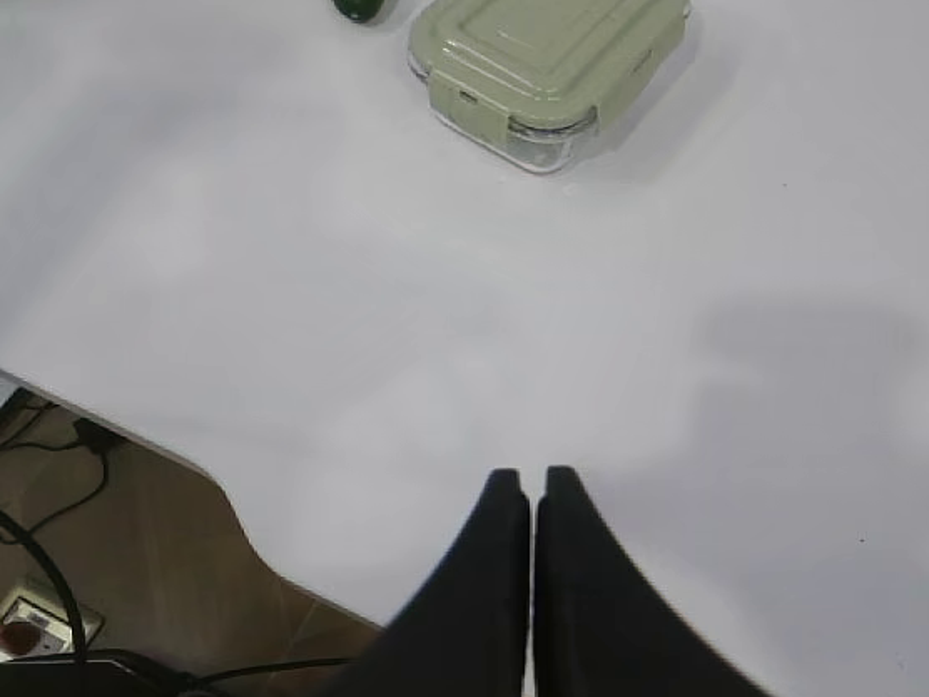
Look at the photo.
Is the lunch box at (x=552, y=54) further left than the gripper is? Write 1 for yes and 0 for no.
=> 0
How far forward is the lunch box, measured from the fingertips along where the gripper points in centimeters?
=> 30.5 centimeters
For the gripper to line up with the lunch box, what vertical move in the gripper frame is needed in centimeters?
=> 4.2 centimeters up
